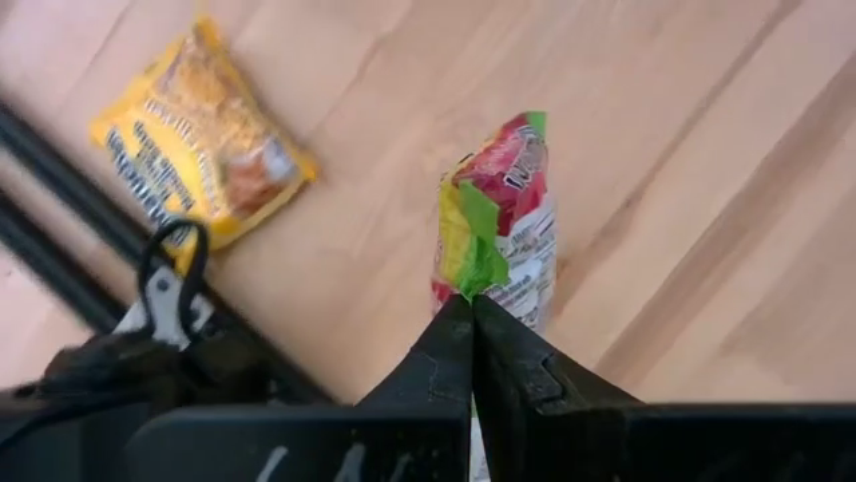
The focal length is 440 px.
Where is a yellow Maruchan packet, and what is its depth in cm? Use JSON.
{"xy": [211, 168], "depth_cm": 26.9}
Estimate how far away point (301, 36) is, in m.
0.298
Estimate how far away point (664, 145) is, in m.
0.259
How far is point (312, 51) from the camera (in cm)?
29.7
